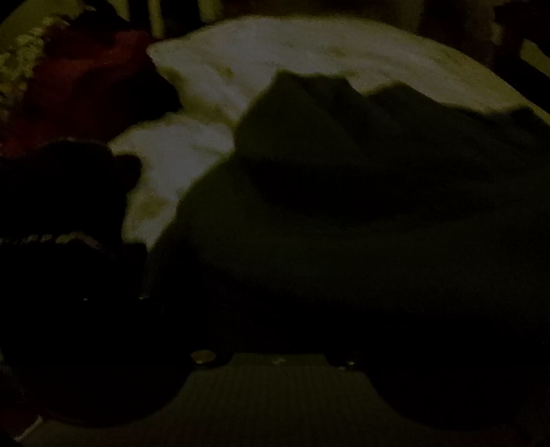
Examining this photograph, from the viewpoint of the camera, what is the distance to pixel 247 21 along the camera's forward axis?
649 mm

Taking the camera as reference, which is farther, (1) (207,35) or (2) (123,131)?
(1) (207,35)

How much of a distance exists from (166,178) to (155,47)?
76.3 centimetres

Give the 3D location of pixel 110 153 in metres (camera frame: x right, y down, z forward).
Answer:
(-0.160, -0.063, 0.198)

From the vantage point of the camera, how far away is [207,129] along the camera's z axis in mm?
293

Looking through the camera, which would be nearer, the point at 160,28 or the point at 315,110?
the point at 315,110

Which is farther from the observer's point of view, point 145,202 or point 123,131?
point 123,131

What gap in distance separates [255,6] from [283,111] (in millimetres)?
1679

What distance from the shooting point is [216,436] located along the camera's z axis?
0.04m

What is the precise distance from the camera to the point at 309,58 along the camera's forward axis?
1.267ft

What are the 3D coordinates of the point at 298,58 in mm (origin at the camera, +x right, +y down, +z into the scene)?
(35, -291, 392)

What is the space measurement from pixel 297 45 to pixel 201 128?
0.34 meters

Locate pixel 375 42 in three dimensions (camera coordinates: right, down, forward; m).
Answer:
(0.202, -0.375, 0.412)

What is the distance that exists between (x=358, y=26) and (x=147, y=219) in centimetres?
68.5

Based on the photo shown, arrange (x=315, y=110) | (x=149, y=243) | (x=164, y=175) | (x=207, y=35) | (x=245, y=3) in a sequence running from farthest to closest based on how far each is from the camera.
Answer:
(x=245, y=3) → (x=207, y=35) → (x=164, y=175) → (x=149, y=243) → (x=315, y=110)

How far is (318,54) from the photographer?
0.40 metres

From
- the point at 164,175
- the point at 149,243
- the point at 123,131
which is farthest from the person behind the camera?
the point at 123,131

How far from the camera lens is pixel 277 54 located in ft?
1.43

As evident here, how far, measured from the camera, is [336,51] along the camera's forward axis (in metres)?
0.40

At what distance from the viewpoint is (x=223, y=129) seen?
0.29m

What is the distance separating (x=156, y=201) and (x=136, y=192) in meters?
0.03

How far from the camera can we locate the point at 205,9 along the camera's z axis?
1.19 m

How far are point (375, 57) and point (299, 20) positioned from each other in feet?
1.50
